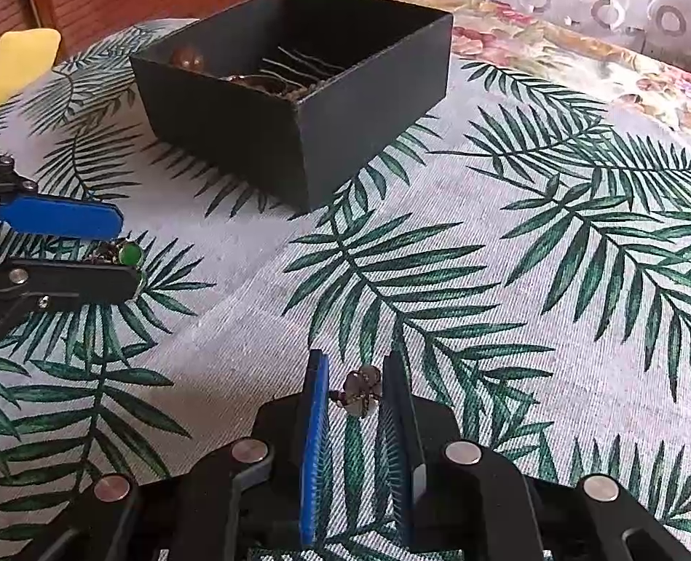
> How far away does the surface at (145, 223) sit from the point where this was shot?
About 197mm.
> How far away does the surface at (673, 393) sit from the point where this was shot?
About 129mm.
> How far away does the surface at (523, 38) sit from the point where this was shot?
About 997mm.
> How far away does the surface at (63, 68) sit from the point where this was shot?
About 351mm.
> How far away does the surface at (104, 404) sit from the point where this was shot?
About 140mm.
> How far away does the surface at (121, 458) sit from the point where this was shot?
About 128mm.
> Range to the surface at (660, 476)?
About 111mm.
> Next, the distance between the surface at (63, 68) and the surface at (104, 404).
About 387mm.
